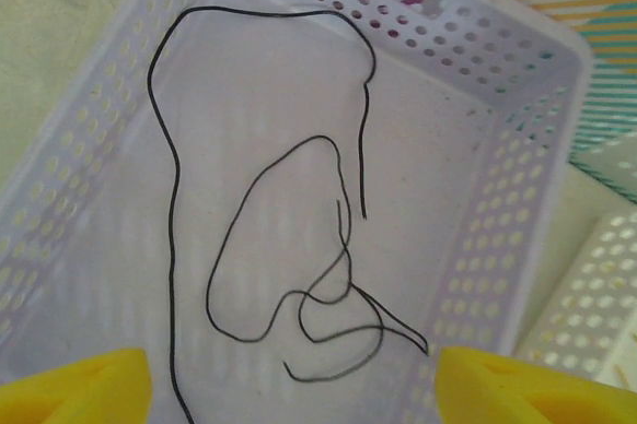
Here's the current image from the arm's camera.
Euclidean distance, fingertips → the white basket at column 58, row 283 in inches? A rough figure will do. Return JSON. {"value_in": 9}
